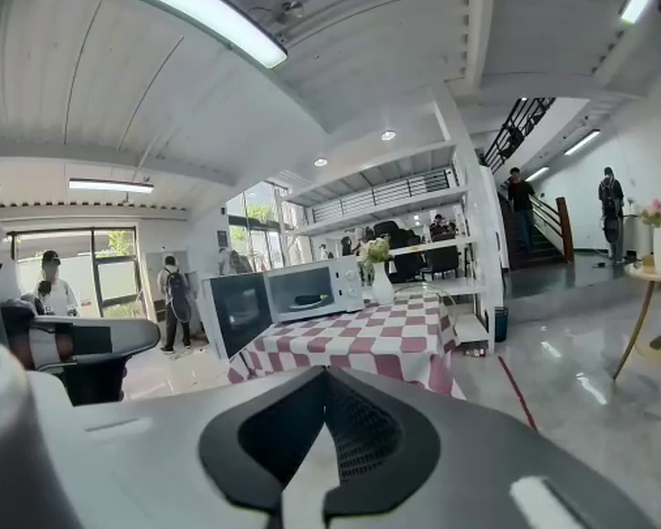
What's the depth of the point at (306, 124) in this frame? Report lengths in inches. 92.6
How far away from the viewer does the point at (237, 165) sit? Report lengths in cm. 293.9
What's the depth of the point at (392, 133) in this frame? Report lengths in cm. 318.5
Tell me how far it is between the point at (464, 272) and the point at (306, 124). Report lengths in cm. 288.3
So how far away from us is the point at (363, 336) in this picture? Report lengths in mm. 566
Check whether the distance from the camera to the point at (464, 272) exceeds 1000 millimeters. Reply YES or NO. YES
